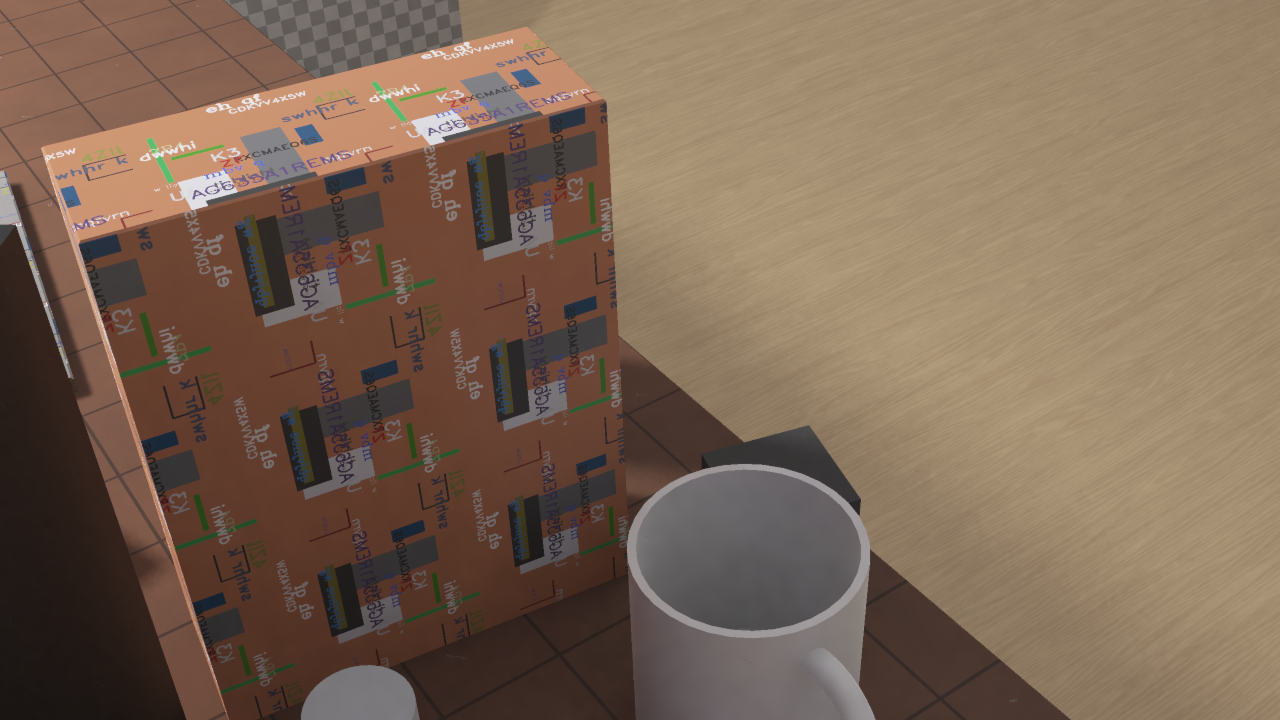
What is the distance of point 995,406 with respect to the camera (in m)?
1.854

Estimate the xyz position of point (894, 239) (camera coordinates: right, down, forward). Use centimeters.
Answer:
(36.8, -17.4, 215.4)

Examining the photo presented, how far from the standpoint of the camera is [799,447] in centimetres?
59.0

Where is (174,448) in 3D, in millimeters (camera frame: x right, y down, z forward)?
(-146, 28, 467)

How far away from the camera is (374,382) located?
0.489m

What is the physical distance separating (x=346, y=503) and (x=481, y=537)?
6.0cm

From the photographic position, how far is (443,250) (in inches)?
18.62

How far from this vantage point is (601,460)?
0.559m

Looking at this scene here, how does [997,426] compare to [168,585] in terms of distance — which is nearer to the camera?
[168,585]

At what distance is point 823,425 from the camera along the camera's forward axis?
1.836 m

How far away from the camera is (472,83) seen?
481 mm

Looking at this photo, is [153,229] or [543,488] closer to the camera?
[153,229]

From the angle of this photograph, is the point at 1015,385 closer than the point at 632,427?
No

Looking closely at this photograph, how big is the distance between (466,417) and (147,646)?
0.438ft

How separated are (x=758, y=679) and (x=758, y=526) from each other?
77mm

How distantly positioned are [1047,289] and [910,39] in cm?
77.6

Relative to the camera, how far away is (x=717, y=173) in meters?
2.314

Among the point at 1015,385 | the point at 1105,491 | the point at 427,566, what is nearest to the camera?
the point at 427,566

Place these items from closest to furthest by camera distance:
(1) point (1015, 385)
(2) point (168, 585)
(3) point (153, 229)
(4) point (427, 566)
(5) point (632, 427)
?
(3) point (153, 229) → (4) point (427, 566) → (2) point (168, 585) → (5) point (632, 427) → (1) point (1015, 385)

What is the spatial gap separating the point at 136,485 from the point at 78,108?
1.224 ft

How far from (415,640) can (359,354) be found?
0.453 feet

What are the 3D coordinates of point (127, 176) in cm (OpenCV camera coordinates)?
(-15.2, -5.4, 44.2)

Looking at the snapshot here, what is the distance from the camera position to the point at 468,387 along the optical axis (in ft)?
1.670
